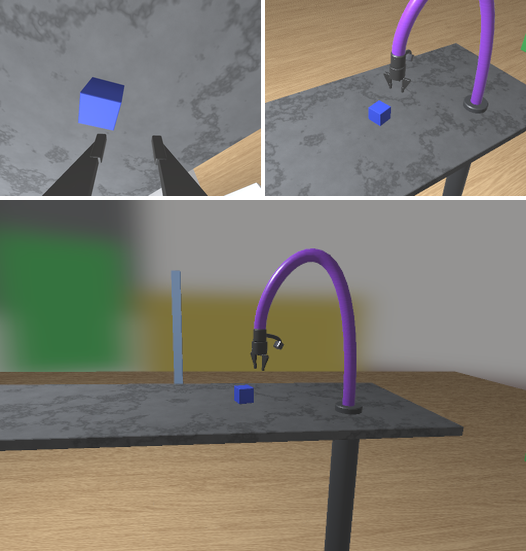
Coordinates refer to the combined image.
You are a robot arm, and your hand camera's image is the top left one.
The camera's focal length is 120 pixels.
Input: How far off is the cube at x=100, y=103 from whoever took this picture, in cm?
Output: 16.2 centimetres
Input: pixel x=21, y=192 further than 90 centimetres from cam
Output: no
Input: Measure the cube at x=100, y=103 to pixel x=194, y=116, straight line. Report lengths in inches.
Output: 7.1 inches
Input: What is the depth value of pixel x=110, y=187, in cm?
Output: 39.4 centimetres
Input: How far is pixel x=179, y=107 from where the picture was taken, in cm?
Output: 22.6 centimetres
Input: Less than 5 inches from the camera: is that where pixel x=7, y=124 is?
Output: no
